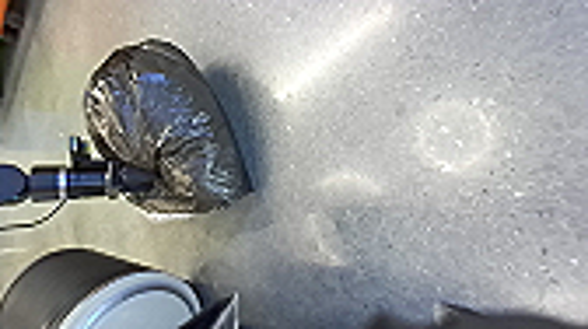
Q: How wide should I open the fingers to get around the black trash bag at x=159, y=131? (Unit: inches) Leave out the unit.
A: 8.3
Q: What's the biggest dimension of the black trash bag at x=159, y=131? (Unit: inches) Leave out the unit.
A: 11.8
